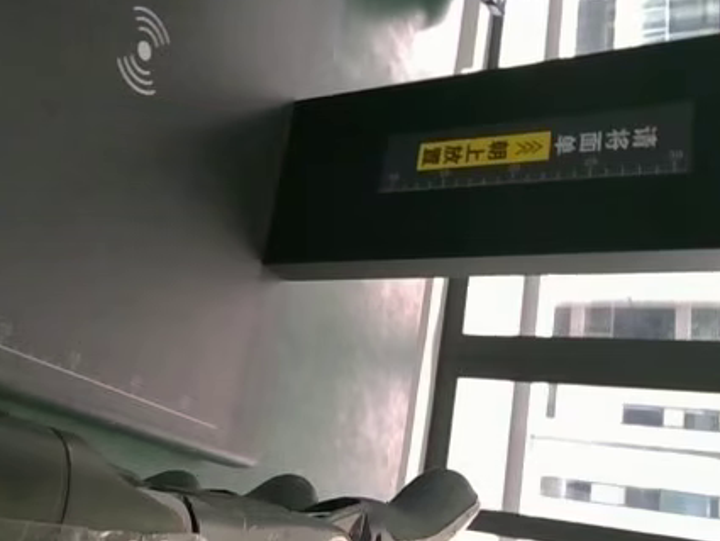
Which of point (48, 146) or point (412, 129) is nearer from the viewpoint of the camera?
point (48, 146)

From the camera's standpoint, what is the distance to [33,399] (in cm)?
36.8

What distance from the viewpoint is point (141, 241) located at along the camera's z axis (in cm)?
44.2

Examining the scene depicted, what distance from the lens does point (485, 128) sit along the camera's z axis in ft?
1.71

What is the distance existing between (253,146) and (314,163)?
5.1 cm

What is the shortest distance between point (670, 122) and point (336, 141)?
0.23 meters

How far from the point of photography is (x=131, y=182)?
436 millimetres

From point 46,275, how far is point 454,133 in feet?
0.98

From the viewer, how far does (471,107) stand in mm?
532

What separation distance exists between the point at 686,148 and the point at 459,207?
0.460ft

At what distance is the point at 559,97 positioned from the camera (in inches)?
19.87

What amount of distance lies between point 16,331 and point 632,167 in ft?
1.22

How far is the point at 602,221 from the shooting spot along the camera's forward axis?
462 millimetres

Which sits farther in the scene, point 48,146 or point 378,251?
point 378,251

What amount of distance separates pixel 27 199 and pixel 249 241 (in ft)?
0.67

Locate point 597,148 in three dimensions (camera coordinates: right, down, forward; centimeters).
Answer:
(14.8, -7.7, 48.1)

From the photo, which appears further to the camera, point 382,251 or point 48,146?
point 382,251

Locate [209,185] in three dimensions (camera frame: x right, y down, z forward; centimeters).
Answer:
(-10.6, -5.9, 50.5)

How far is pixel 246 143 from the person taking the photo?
0.55 metres

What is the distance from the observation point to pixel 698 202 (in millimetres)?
441

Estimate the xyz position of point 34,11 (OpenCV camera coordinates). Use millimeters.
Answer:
(-173, -138, 375)
